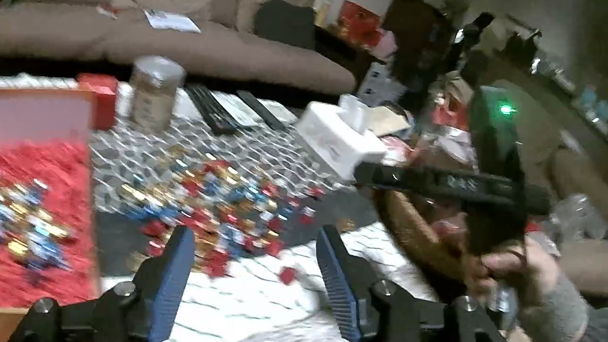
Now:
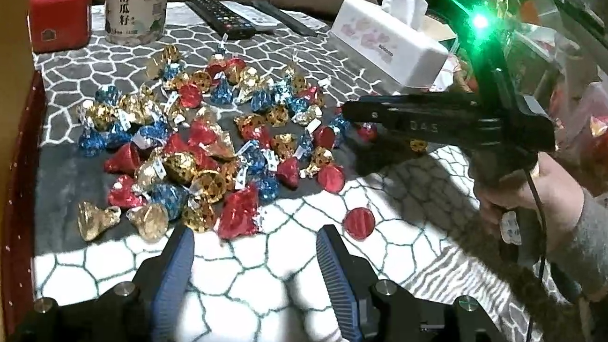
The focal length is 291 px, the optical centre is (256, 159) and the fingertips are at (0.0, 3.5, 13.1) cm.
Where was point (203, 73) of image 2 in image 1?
[200, 172]
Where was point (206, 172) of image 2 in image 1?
[201, 241]
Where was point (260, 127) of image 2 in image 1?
[234, 215]
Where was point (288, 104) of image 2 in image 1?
[254, 197]
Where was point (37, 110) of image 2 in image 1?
[88, 183]
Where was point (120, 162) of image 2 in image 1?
[151, 229]
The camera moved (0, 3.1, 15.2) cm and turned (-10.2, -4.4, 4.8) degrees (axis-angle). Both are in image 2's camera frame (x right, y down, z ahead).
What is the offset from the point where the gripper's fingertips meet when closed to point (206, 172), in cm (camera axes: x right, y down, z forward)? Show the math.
Match in image 1: (201, 241)
Lens distortion: too large to triangulate
Estimated depth ≈ 17.5 cm
Right of the camera = (x - centre x) · depth / focal length = (206 - 256) · 17.5 / 291 = -3.0 cm
Down from the camera = (y - centre y) · depth / focal length = (172 - 159) · 17.5 / 291 = 0.8 cm
From the fingertips = (right, down, depth) - fingertips = (-3.0, 0.8, 17.5) - (0.0, 3.5, 13.1) = (-3.0, -2.7, 4.4) cm
Is that point where the fingertips would close? no
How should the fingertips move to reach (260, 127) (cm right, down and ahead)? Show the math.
Match in image 1: (234, 215)
Lens distortion: too large to triangulate
Estimated depth ≈ 22.2 cm
Right of the camera = (x - centre x) · depth / focal length = (260 - 256) · 22.2 / 291 = 0.3 cm
Down from the camera = (y - centre y) · depth / focal length = (127 - 159) · 22.2 / 291 = -2.4 cm
From the fingertips = (right, down, depth) - fingertips = (0.3, -2.4, 22.2) - (0.0, 3.5, 13.1) = (0.3, -5.9, 9.1) cm
Is that point where the fingertips would close? no
